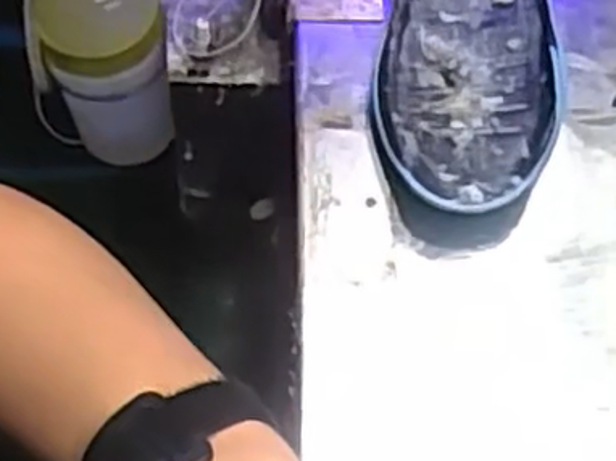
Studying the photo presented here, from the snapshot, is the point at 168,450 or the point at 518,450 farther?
the point at 518,450

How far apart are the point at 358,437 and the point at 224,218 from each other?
0.940ft

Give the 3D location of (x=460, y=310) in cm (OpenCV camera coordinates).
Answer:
(7.0, 3.7, 48.4)

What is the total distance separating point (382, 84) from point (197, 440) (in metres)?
0.248

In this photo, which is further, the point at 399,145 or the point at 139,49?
the point at 139,49

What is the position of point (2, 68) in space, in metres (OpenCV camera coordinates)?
(-0.287, -0.152, 0.993)

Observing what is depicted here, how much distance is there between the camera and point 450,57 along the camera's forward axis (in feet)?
1.732

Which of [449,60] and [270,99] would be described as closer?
[449,60]

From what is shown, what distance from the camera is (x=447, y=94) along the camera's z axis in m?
0.520

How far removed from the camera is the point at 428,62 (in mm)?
527

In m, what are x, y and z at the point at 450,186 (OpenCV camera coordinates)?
(0.067, -0.021, 0.492)

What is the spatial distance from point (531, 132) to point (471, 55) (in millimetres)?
52

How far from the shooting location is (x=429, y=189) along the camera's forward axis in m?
0.488

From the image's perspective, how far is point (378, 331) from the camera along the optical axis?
479 mm

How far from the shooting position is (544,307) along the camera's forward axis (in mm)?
482

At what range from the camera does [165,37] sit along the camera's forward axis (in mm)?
610

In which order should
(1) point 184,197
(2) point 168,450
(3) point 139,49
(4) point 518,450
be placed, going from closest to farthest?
(2) point 168,450 < (4) point 518,450 < (3) point 139,49 < (1) point 184,197

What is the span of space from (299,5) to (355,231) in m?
0.133

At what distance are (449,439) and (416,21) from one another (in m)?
0.212

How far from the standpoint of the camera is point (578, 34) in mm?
554

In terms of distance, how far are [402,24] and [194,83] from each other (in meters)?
0.134

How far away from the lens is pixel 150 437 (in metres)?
0.315

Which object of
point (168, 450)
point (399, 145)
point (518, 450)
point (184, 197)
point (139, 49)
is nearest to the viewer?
point (168, 450)
